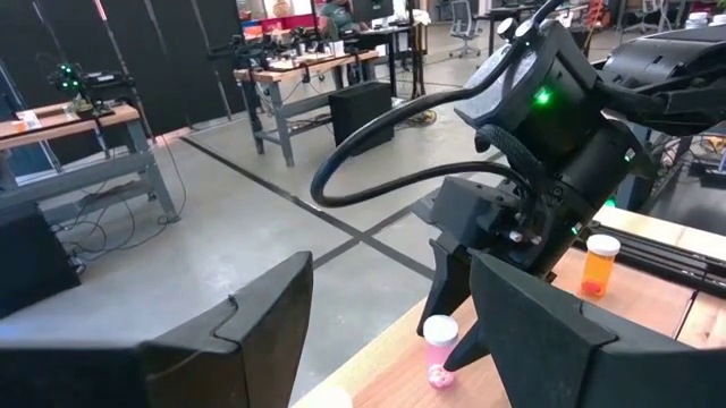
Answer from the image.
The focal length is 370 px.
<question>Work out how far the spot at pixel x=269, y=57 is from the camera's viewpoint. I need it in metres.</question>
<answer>3.52</answer>
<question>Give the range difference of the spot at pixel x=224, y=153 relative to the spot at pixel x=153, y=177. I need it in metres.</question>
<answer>1.23</answer>
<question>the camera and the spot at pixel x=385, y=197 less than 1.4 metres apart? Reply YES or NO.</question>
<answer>NO</answer>
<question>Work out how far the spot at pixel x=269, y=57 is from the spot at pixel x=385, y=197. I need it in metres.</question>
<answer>1.94</answer>
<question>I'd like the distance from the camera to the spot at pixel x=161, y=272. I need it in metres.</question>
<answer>2.14</answer>
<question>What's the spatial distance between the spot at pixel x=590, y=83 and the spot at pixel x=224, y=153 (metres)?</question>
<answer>3.99</answer>
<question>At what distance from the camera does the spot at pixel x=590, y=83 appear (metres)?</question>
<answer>0.22</answer>
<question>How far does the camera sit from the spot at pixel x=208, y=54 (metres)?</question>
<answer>3.86</answer>
